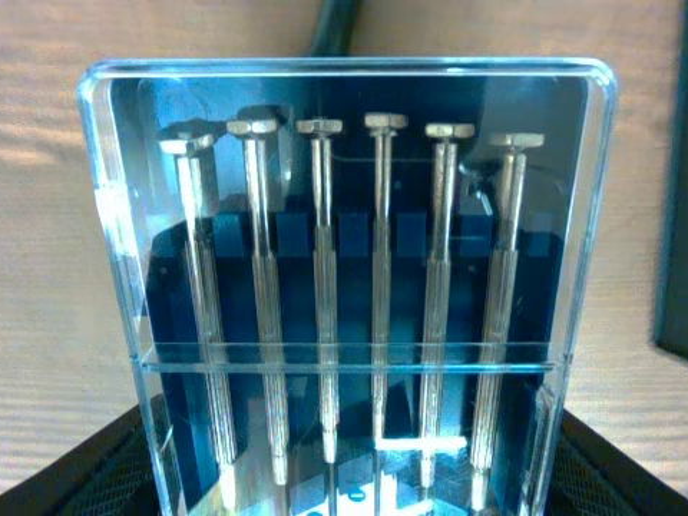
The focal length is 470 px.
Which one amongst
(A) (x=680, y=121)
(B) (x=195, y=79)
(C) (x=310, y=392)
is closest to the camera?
(B) (x=195, y=79)

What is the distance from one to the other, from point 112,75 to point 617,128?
245 millimetres

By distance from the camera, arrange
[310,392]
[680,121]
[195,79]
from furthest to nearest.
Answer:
[680,121] > [310,392] > [195,79]

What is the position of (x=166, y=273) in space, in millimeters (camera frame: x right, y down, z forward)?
(-29, 2, 77)

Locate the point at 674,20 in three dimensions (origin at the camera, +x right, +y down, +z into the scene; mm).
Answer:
(168, -121, 228)

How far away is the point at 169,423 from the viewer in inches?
3.33

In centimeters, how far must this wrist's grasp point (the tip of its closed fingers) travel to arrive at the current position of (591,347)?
19.5

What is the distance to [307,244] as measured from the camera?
0.075 m

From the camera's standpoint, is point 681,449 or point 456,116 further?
point 681,449

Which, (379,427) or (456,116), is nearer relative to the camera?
(456,116)

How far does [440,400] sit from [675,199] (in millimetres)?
222

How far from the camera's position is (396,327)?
3.13 inches

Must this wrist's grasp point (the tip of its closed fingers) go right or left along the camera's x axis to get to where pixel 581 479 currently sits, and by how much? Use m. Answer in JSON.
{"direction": "right", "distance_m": 0.034}

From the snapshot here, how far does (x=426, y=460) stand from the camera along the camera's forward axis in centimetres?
9.0

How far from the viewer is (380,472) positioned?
92 millimetres

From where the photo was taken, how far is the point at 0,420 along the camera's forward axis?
251mm

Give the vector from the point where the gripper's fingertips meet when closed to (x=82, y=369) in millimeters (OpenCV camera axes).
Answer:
(-140, 25, 153)

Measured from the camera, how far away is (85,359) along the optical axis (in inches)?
9.76

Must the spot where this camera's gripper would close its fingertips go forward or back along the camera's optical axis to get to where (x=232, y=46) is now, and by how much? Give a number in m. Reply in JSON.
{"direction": "forward", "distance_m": 0.140}

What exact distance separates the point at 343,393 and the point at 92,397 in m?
0.216

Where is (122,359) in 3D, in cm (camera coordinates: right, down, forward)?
(-11.6, 5.3, 24.8)

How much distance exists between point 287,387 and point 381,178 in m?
0.042

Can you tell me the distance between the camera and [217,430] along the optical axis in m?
0.088

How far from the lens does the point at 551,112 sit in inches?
2.57

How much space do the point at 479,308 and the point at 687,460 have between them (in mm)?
255

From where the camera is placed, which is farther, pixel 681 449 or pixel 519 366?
pixel 681 449

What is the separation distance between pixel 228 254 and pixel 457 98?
0.043 meters
